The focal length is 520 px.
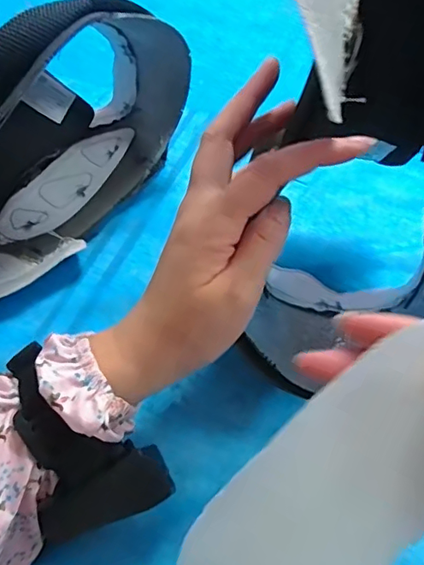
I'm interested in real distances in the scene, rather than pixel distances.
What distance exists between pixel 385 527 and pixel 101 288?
0.840 feet

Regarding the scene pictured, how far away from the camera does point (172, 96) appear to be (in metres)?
0.424

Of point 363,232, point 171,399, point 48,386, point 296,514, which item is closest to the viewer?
point 296,514

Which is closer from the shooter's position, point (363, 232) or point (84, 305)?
point (84, 305)

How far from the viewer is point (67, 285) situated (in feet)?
1.260

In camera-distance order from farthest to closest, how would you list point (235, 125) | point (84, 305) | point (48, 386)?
point (84, 305) → point (235, 125) → point (48, 386)

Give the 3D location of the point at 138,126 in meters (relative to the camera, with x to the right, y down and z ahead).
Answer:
(-0.066, -0.134, 0.448)

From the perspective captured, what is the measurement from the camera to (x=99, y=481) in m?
0.272

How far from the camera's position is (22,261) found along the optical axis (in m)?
0.384

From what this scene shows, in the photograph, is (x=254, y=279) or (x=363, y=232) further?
(x=363, y=232)

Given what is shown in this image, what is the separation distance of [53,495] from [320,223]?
28.6cm

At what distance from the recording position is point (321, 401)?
0.646 ft

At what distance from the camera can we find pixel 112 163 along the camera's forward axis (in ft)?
1.439

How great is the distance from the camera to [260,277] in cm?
25.0

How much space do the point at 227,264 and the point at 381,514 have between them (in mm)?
118

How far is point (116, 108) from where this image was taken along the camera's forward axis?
1.567ft

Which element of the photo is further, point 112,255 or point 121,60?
point 121,60

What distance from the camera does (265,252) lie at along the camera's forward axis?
0.822 feet

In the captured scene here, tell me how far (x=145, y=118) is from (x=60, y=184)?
9.3cm

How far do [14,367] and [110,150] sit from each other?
0.236 m

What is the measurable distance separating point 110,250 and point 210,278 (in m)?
0.185

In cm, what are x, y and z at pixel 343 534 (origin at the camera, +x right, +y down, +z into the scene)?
(4.7, 9.2, 19.9)

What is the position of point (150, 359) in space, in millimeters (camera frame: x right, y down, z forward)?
(-31, 37, 250)
